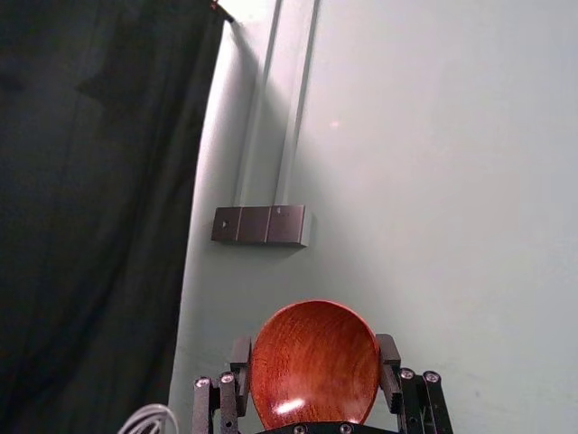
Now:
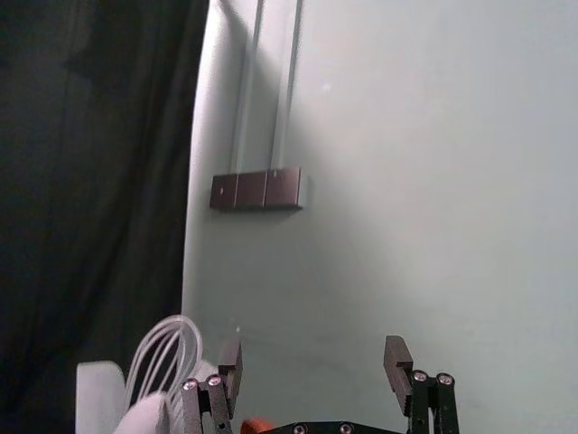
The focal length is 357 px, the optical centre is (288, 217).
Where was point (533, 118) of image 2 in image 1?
[545, 171]
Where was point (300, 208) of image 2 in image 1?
[303, 246]
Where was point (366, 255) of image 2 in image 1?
[368, 301]
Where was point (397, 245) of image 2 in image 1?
[401, 293]
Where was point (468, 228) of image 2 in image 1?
[475, 280]
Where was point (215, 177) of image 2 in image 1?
[218, 209]
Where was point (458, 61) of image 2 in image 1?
[468, 107]
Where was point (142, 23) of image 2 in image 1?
[154, 53]
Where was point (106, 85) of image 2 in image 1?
[114, 114]
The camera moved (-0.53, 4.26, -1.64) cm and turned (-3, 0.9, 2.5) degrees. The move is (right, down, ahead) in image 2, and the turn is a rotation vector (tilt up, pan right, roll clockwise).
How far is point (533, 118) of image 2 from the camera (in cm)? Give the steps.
Match in image 1: (545, 171)
Lens distortion: small
With the camera's turn undone = (545, 171) rotated by (3, -0.9, -2.5) degrees = (536, 141)
Parallax in y = 141 - 118 = 23 px
Pixels from centre = 141 - 217 = -76 px
Depth = (focal length · move down - pixels from centre · move ahead) / parallax = (357 · 4.26 - (-76) · (-1.64)) / 23 = (1520.82 - 124.64) / 23 = 1396.18 / 23 = 60.7 cm
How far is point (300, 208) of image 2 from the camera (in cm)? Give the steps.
Match in image 1: (303, 246)
Lens distortion: small
With the camera's turn undone = (303, 246) rotated by (3, -0.9, -2.5) degrees = (298, 227)
Parallax in y = 227 - 208 = 19 px
Pixels from centre = 227 - 217 = 10 px
Depth = (focal length · move down - pixels from centre · move ahead) / parallax = (357 · 4.26 - 10 · (-1.64)) / 19 = (1520.82 - (-16.4)) / 19 = 1537.22 / 19 = 80.9 cm
